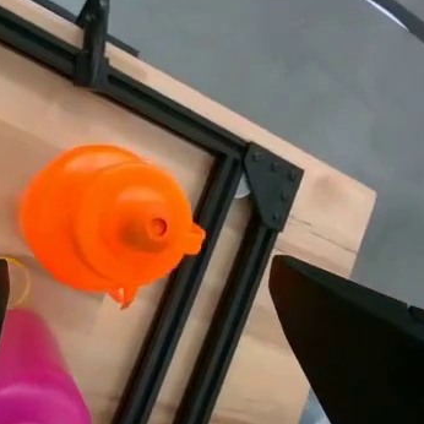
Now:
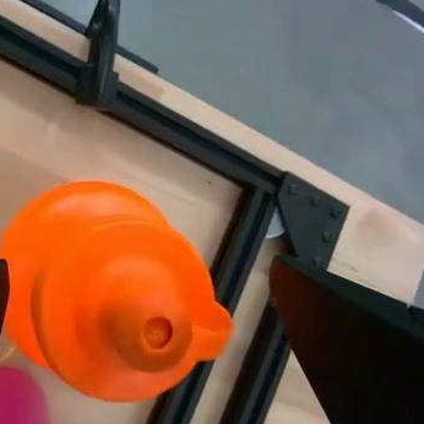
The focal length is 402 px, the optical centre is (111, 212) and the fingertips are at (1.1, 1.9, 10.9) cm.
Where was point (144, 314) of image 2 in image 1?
[148, 217]
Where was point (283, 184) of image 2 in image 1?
[248, 152]
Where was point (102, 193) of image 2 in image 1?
[105, 152]
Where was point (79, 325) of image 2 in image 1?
[101, 234]
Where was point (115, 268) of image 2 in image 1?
[123, 195]
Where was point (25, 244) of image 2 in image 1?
[48, 193]
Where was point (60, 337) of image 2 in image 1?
[90, 242]
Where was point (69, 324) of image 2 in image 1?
[95, 233]
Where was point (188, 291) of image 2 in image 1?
[174, 210]
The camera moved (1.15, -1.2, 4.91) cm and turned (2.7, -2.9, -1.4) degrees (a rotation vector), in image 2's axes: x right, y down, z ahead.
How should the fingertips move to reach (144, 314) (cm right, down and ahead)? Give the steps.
Same point in image 1: (148, 217)
Lens distortion: small
Corrected for the turn = (148, 217) rotated by (-2.7, 2.9, 1.4) degrees = (168, 237)
Disparity in y = 237 - 314 = -77 px
Pixels from centre = 237 - 212 = 25 px
Depth = (focal length × move down - pixels from centre × move ahead) / disparity = (402 × (-1.2) - 25 × 4.91) / (-77) = (-482.4 - 122.75) / (-77) = -605.15 / (-77) = 7.9 cm
Right of the camera = (x - centre x) × depth / focal length = (144 - 111) × 7.9 / 402 = 0.6 cm
Down from the camera = (y - centre y) × depth / focal length = (314 - 212) × 7.9 / 402 = 2.0 cm
Offset = (right, down, depth) - fingertips = (0.6, 2.0, 7.9) - (1.1, 1.9, 10.9) = (-0.5, 0.1, -3.0) cm
Between the fingers? maybe
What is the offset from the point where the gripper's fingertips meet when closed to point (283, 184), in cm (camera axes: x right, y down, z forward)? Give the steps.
Same point in image 1: (248, 152)
Lens distortion: small, but the shift is too small to rely on once the turn is undone
Depth ≈ 28.5 cm
Right of the camera = (x - centre x) × depth / focal length = (283 - 111) × 28.5 / 402 = 12.2 cm
Down from the camera = (y - centre y) × depth / focal length = (184 - 212) × 28.5 / 402 = -2.0 cm
Offset = (right, down, depth) - fingertips = (12.2, -2.0, 28.5) - (1.1, 1.9, 10.9) = (11.1, -3.9, 17.6) cm
Between the fingers? no
